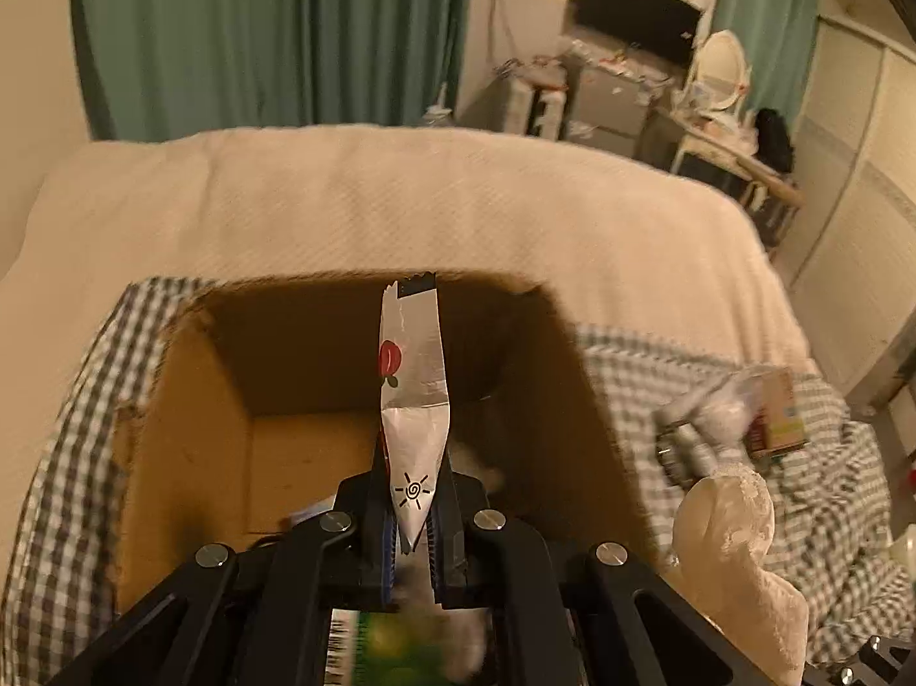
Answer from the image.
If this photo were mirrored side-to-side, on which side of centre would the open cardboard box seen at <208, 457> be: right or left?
Right
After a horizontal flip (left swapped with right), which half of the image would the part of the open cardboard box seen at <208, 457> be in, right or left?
Right
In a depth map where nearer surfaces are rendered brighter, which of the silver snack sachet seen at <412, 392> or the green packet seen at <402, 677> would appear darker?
The green packet
